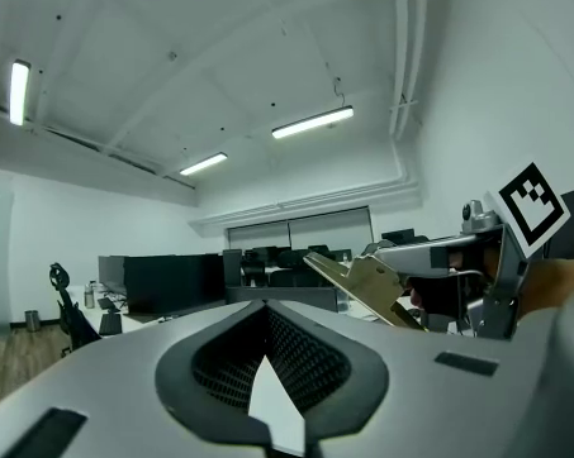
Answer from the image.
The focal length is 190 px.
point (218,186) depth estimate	473.0 cm
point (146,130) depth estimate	268.1 cm
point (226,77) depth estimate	205.2 cm
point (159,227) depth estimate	386.5 cm
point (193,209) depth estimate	492.0 cm
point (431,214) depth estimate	290.7 cm
